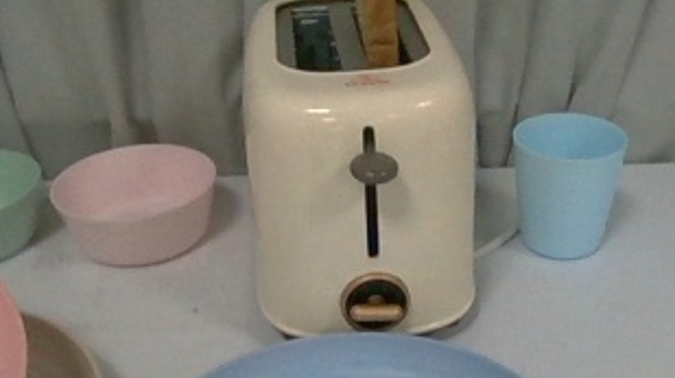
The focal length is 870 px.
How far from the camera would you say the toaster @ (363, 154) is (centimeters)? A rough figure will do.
about 45 centimeters
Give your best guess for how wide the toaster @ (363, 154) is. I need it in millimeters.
about 127 millimeters
